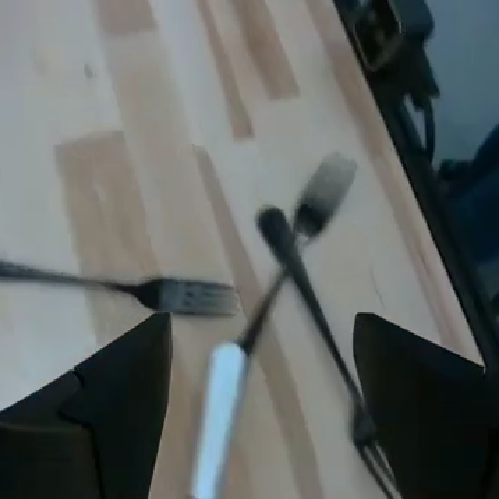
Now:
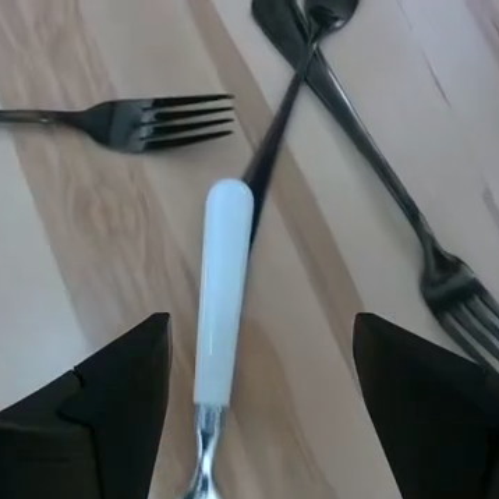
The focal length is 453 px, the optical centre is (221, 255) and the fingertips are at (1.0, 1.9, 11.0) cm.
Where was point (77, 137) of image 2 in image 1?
[131, 301]
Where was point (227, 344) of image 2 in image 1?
[218, 455]
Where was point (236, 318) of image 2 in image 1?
[225, 438]
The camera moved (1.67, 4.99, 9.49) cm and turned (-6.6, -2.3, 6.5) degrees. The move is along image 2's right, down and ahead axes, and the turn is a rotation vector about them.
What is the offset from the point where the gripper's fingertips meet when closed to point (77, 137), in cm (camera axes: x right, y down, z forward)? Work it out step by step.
Same point in image 1: (131, 301)
Lens distortion: small
With the camera's turn undone = (131, 301) rotated by (6.6, 2.3, -6.5) degrees = (153, 257)
Shift in y = 257 - 137 = 120 px
Pixels from centre = 257 - 255 = 2 px
Depth = (focal length * move down - pixels from centre * move ahead) / shift = (453 * 4.99 - 2 * 9.49) / 120 = (2260.47 - 18.98) / 120 = 2241.49 / 120 = 18.7 cm
Right of the camera = (x - centre x) * depth / focal length = (77 - 221) * 18.7 / 453 = -5.9 cm
Down from the camera = (y - centre y) * depth / focal length = (137 - 255) * 18.7 / 453 = -4.9 cm
Offset = (right, down, depth) - fingertips = (-5.9, -4.9, 18.7) - (1.0, 1.9, 11.0) = (-6.9, -6.8, 7.7) cm
Between the fingers? no
